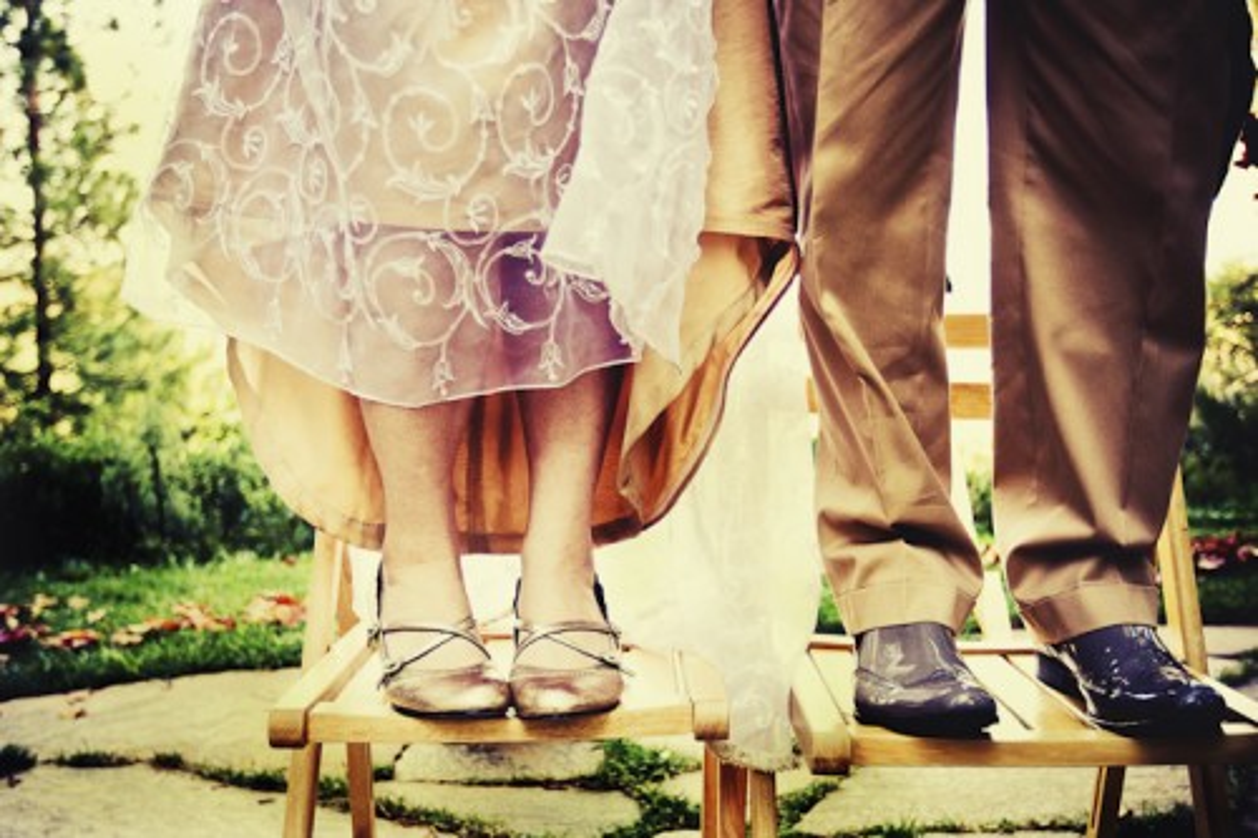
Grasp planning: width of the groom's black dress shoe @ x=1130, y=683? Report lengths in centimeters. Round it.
11 cm
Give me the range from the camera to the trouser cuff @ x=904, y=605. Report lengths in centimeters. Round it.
210 cm
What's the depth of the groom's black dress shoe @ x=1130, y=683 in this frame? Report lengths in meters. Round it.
2.03 m
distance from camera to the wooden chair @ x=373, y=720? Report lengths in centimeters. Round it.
204 cm
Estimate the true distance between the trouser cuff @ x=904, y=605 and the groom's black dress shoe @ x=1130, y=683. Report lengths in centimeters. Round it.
25 cm
